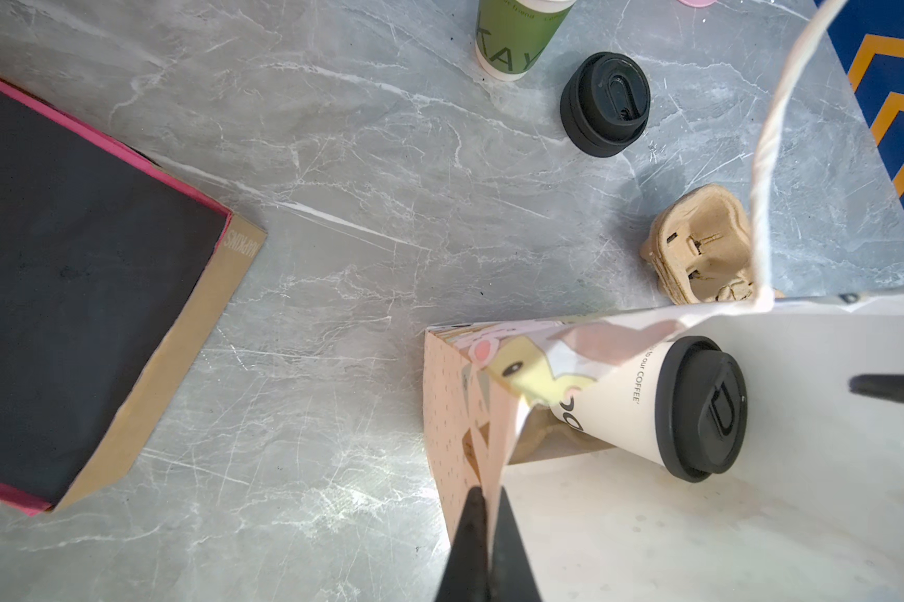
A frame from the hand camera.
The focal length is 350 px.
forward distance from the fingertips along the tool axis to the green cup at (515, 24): 28 centimeters
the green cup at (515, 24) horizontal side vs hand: right
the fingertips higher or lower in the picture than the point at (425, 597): higher
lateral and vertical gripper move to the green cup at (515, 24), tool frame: right: 2 centimeters, up: 15 centimeters
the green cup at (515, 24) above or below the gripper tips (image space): above
